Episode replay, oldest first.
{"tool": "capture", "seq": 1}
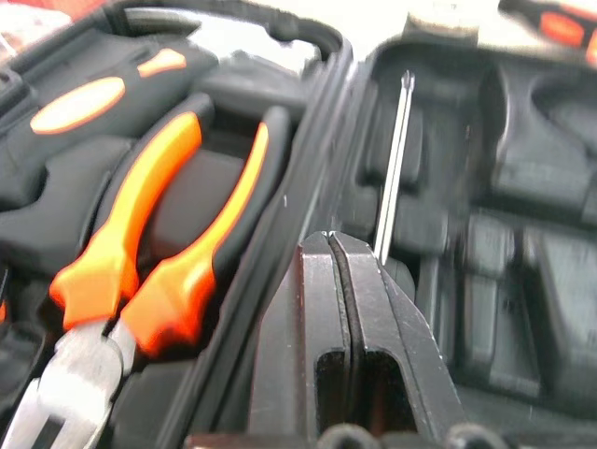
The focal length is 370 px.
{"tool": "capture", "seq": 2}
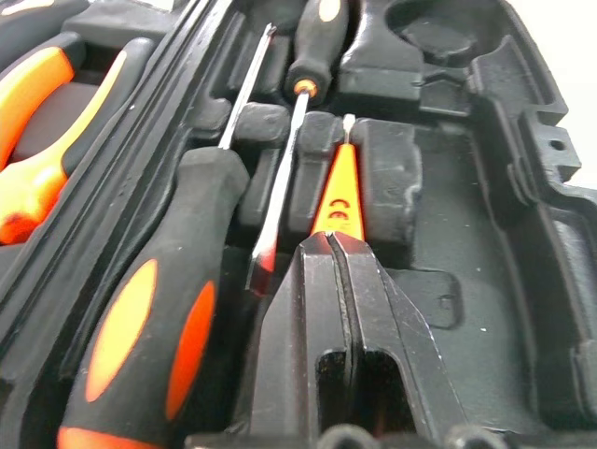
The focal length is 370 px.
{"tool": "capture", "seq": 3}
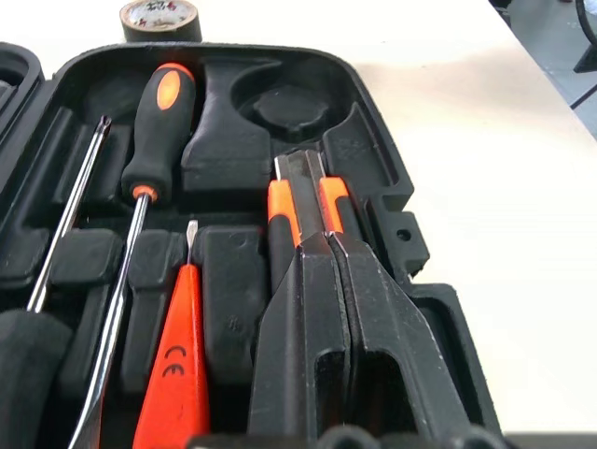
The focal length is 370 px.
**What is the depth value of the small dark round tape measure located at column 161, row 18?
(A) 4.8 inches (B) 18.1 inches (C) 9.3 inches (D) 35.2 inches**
C

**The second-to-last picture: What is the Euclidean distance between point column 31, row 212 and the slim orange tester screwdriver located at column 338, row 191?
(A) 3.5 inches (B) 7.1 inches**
A

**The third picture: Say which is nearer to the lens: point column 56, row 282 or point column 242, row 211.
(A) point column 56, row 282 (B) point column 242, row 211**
A

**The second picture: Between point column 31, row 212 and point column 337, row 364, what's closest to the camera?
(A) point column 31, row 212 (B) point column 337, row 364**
B

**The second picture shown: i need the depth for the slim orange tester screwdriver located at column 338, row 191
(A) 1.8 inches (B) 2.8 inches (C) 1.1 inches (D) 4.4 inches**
D

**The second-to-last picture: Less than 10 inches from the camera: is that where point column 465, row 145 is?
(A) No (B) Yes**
B

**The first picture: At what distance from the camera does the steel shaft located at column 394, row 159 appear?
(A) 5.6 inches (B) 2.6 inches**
A

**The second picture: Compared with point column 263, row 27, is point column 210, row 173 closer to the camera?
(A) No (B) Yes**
B

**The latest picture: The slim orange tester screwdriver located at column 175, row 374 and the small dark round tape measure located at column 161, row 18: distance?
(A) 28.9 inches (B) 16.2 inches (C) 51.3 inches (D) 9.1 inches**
D

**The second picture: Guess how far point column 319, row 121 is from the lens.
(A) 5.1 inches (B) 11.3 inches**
A

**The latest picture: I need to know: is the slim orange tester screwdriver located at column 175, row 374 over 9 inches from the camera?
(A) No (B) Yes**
A

